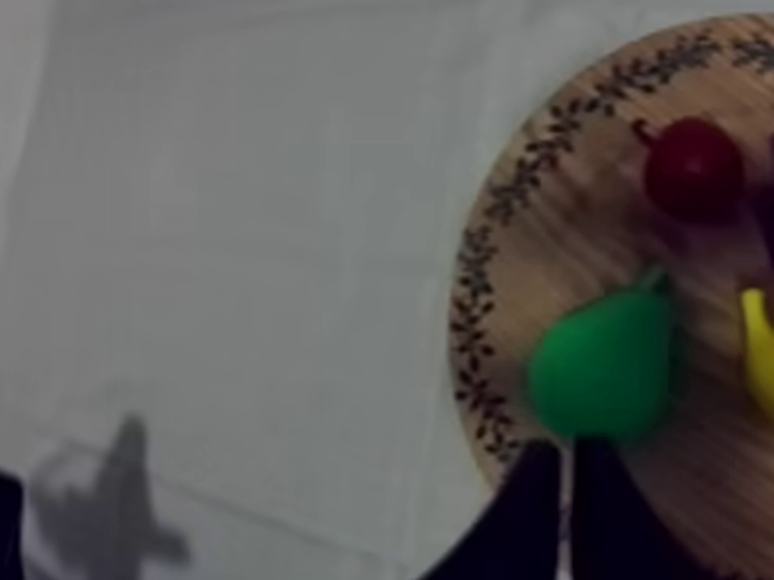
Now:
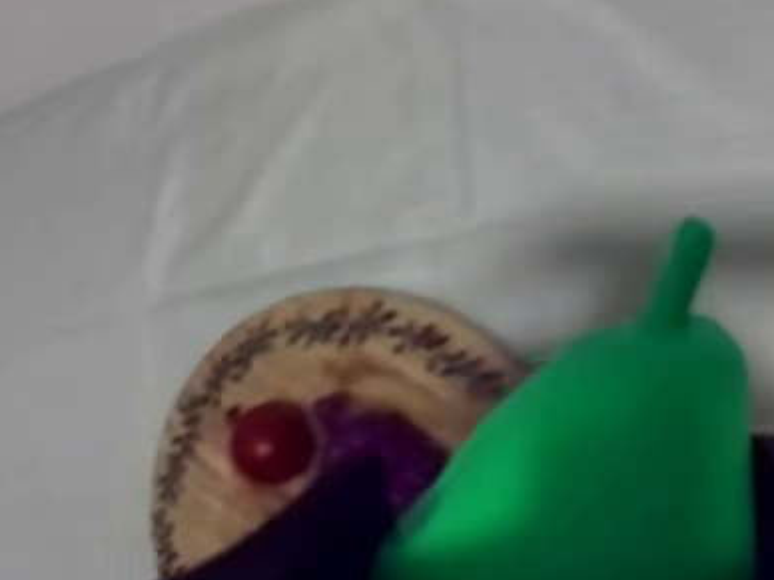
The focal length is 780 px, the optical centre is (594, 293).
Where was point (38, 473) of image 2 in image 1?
[291, 165]
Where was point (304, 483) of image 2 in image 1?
[704, 230]
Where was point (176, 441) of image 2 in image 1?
[534, 147]
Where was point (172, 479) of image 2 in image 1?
[514, 192]
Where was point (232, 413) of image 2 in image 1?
[637, 127]
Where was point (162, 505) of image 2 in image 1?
[487, 222]
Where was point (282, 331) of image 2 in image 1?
[727, 48]
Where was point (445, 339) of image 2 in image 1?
out of view
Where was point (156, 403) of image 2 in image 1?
[509, 101]
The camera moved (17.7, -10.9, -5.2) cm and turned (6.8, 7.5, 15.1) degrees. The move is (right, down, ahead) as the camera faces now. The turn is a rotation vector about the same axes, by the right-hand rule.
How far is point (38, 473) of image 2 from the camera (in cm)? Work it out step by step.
In image 1: (291, 165)
Lens distortion: too large to triangulate
Estimated depth ≈ 47.7 cm
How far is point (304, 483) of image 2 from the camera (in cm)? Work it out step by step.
In image 1: (704, 230)
Lens distortion: too large to triangulate
Estimated depth ≈ 44.0 cm
